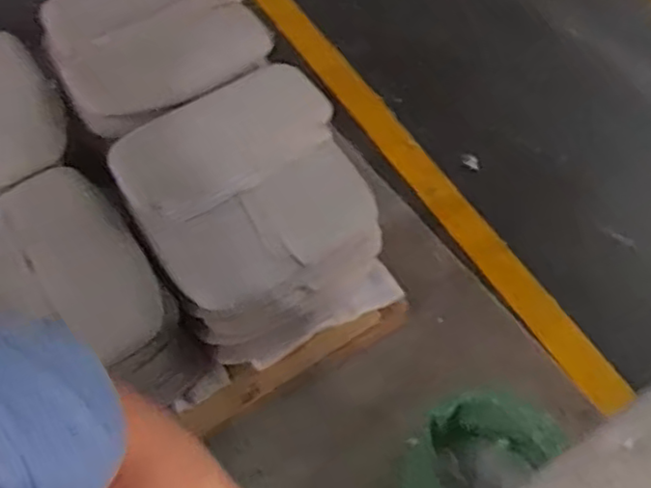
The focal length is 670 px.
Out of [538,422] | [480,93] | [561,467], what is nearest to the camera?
[561,467]

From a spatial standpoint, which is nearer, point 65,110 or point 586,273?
point 65,110

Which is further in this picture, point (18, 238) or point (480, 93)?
point (480, 93)

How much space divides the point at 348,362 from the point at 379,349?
83 millimetres

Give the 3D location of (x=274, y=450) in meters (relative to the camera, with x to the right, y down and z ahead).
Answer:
(-0.120, 0.488, 1.577)

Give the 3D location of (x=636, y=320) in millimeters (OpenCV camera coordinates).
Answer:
(893, 220, 1917)

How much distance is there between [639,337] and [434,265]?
625mm

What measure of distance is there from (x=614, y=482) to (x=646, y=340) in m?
1.323

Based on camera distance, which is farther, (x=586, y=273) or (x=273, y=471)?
(x=586, y=273)

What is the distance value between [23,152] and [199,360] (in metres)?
0.547

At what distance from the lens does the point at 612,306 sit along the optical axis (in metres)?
1.945

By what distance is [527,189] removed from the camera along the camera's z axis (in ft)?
6.724

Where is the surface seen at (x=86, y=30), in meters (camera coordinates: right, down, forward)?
(-0.517, -0.463, 1.447)

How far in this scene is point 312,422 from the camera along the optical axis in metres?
1.594

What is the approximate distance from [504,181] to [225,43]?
1.003 m

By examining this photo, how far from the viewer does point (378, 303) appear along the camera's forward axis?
5.149ft

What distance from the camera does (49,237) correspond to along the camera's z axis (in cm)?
129.0

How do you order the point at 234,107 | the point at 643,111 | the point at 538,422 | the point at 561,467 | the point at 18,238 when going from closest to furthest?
the point at 561,467 → the point at 538,422 → the point at 18,238 → the point at 234,107 → the point at 643,111

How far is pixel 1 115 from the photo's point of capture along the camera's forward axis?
54.32 inches

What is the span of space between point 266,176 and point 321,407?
597 mm

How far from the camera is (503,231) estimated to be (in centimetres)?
208.4

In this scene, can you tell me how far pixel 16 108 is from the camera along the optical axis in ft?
4.527

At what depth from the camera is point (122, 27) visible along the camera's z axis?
1.466 meters
